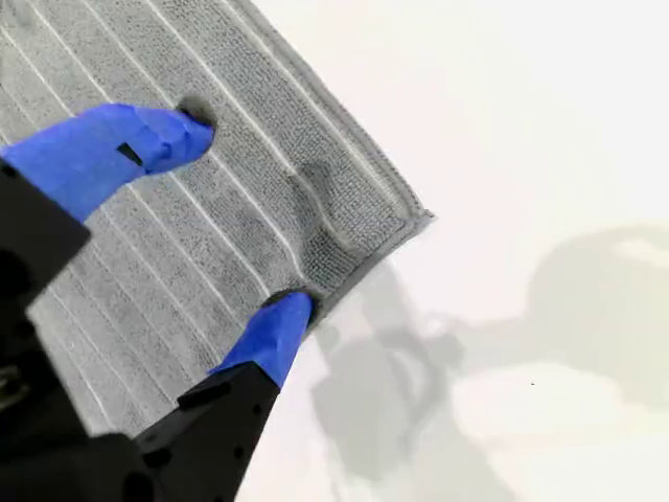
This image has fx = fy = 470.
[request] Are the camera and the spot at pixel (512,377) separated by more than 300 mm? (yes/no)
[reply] No.
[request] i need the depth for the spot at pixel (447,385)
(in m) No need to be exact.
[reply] Roughly 0.17 m.
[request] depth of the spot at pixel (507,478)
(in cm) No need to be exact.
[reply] Roughly 17 cm.
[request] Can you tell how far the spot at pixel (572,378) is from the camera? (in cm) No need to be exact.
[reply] Roughly 15 cm.
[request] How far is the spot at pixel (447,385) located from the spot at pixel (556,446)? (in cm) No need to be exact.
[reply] Roughly 4 cm.
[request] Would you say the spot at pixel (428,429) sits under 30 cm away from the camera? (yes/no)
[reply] Yes.
